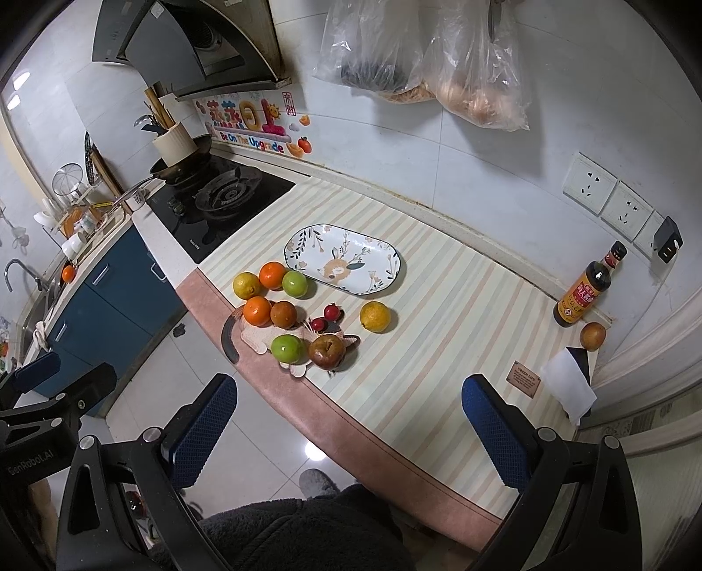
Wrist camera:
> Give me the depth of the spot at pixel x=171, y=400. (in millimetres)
1245 mm
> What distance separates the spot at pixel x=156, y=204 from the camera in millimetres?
914 mm
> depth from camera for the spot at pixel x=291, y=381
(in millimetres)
491 mm
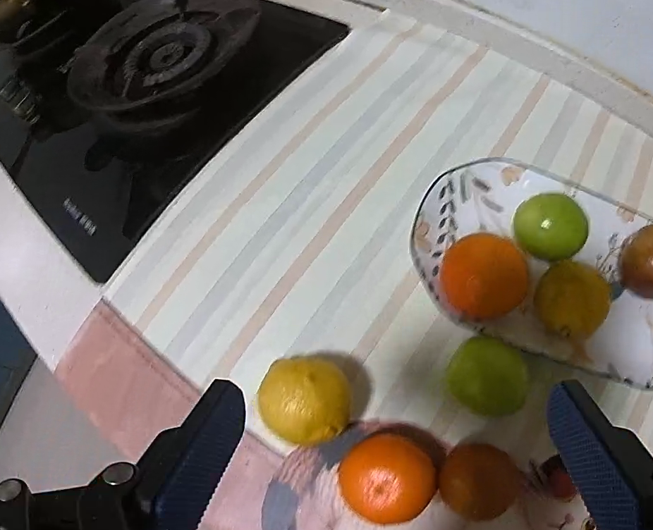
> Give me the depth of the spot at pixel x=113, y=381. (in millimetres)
332 mm
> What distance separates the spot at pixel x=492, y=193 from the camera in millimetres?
349 mm
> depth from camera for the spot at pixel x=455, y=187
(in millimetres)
345 mm
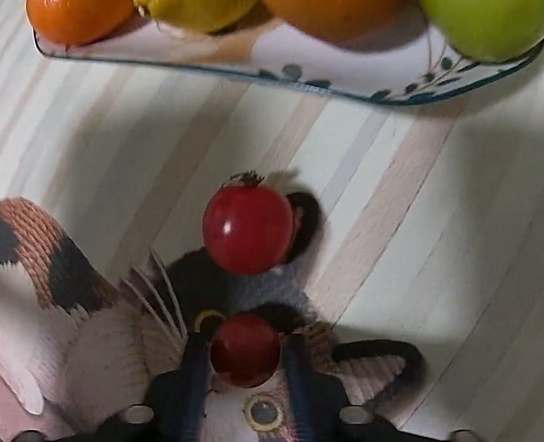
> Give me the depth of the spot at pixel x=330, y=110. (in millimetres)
139 mm
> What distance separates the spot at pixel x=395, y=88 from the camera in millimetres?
109 mm
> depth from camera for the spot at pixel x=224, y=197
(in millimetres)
119 mm
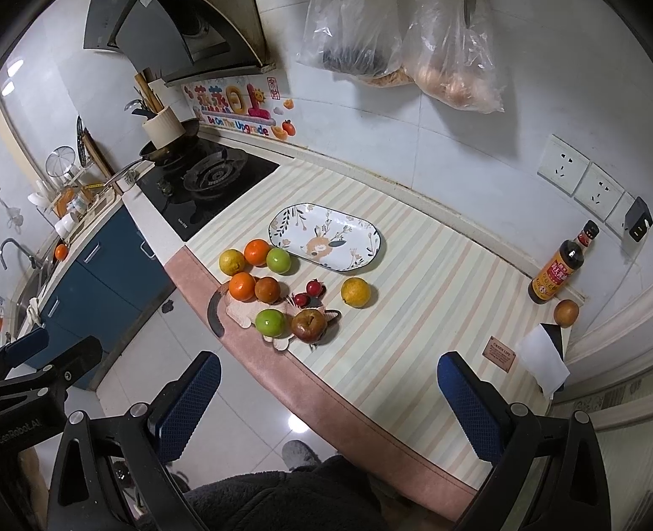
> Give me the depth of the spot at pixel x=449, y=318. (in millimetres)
482 mm
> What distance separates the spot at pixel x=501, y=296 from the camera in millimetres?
490 mm
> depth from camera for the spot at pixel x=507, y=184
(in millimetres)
423 mm
